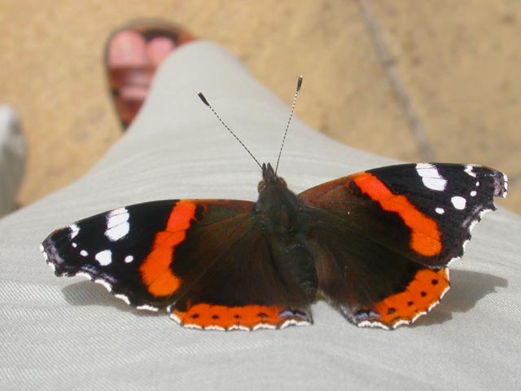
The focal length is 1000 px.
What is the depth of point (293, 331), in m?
0.496
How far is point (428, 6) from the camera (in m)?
1.159
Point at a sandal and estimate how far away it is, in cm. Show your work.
Position in the image: (138, 61)
Endpoints: (116, 110), (159, 20)
Span in the image = sqrt((159 - 116)^2 + (110 - 20)^2) = 100 px
Real span ≈ 11.0 cm
Depth = focal length * real span / span in the image = 1000 * 11.0 / 100 = 110.0 cm
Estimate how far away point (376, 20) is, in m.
1.140
